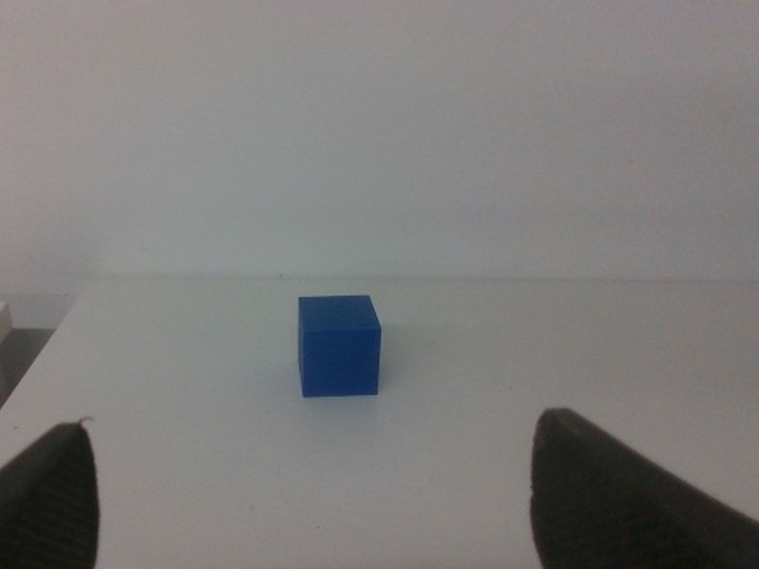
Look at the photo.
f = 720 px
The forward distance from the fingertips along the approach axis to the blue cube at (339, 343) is 12in.
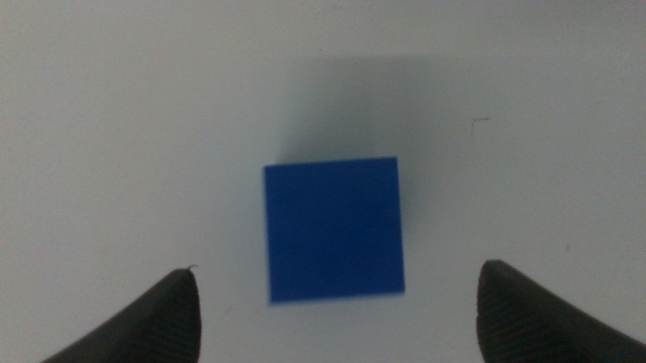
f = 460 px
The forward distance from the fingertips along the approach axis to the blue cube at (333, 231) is 2in.
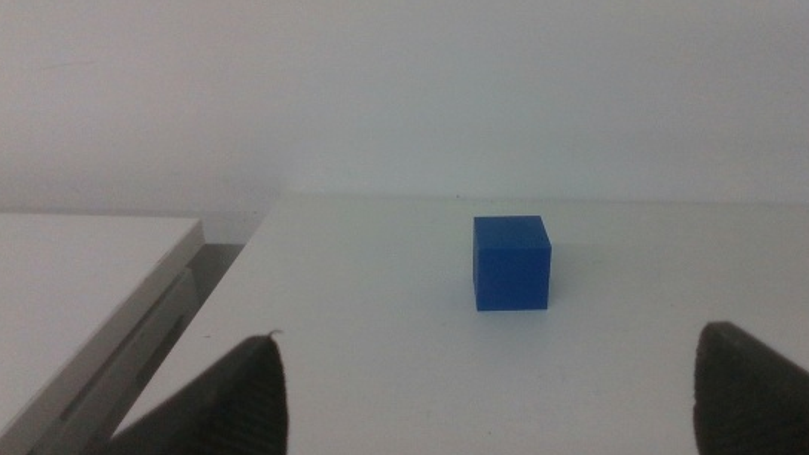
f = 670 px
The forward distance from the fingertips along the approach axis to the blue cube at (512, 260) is 12in.
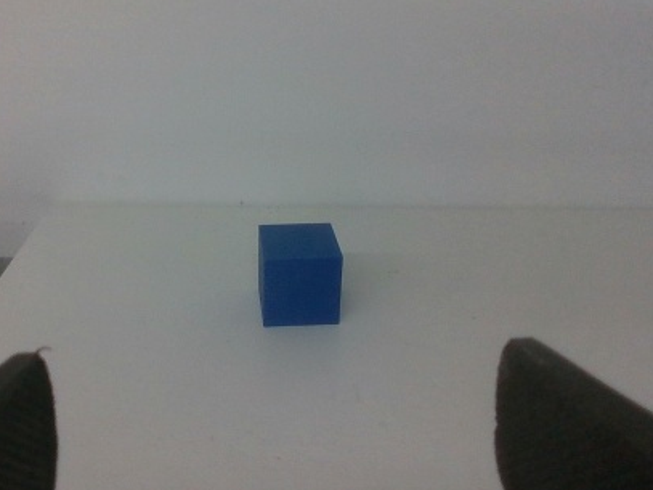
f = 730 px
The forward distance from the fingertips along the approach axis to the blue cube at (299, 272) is 12in.
